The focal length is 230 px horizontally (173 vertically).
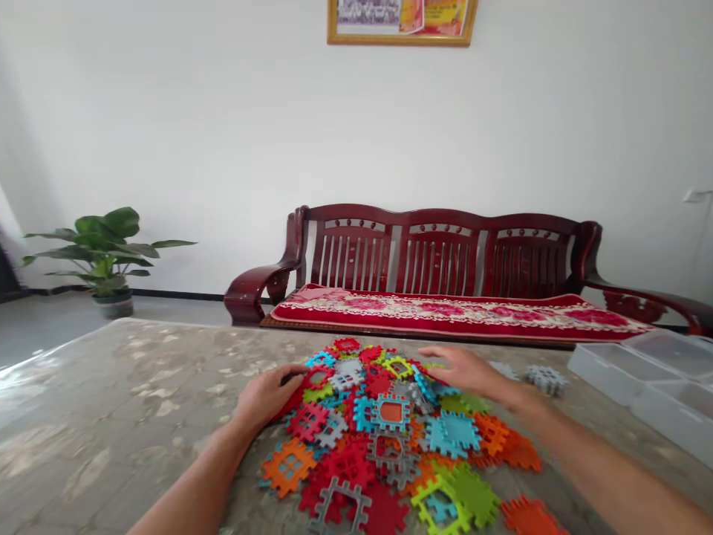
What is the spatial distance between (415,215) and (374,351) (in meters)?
1.07

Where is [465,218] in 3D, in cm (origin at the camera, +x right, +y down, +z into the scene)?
(62.9, -37.9, 131.9)

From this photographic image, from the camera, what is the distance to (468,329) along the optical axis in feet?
2.87

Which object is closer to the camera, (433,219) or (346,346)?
(346,346)

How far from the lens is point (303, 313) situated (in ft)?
3.13

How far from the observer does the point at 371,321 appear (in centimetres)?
91.6

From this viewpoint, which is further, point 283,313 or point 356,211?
point 356,211

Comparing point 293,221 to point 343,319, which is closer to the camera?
point 343,319

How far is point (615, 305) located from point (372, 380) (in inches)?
56.73

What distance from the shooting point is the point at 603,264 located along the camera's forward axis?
3.75 m

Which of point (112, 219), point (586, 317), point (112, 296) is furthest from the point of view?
point (112, 296)

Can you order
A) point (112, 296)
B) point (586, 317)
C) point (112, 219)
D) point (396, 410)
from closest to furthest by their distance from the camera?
point (396, 410) < point (586, 317) < point (112, 219) < point (112, 296)

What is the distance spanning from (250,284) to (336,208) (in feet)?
2.45

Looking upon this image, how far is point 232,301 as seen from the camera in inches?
34.38

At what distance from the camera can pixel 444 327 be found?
88.8 centimetres

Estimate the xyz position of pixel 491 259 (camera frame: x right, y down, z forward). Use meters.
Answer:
(0.790, -0.060, 1.339)

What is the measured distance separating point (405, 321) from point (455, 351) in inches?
22.10

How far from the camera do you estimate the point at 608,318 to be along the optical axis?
1.05 m

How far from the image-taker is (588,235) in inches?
48.49

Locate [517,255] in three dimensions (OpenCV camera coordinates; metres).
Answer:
(0.941, -0.097, 1.330)

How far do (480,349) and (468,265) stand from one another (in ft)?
3.00

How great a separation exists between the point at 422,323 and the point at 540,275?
967 millimetres

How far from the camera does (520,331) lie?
870 mm
